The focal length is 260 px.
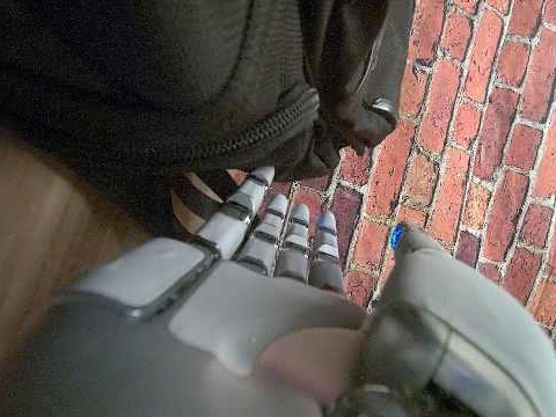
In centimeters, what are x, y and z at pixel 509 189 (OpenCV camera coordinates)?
(48.9, -3.8, 47.8)

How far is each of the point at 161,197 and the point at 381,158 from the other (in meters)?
0.42

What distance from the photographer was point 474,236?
1.571ft

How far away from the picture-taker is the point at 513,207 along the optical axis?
47.5 centimetres

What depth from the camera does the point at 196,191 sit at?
29.3 cm

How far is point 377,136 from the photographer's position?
226mm

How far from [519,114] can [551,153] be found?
10.5 cm

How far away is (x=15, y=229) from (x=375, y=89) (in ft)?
0.77

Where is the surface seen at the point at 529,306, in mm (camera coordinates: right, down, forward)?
(537, 194, 469)

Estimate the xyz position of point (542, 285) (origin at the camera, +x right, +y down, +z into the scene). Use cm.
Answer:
(56.1, 15.1, 46.3)

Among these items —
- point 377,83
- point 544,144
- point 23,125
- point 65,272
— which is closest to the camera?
point 23,125

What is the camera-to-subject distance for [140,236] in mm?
243

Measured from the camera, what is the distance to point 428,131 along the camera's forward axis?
48.4cm

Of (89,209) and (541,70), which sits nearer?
(89,209)

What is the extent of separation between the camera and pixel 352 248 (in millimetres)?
490

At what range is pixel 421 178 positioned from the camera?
1.585 ft

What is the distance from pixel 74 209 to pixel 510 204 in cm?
68.0

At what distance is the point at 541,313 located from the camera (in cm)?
46.4

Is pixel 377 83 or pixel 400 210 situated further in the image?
pixel 400 210

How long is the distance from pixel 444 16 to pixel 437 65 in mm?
97

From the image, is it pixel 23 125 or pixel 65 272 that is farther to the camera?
pixel 65 272

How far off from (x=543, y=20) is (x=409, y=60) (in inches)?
12.60

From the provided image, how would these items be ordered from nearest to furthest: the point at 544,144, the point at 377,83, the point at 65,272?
the point at 65,272 < the point at 377,83 < the point at 544,144
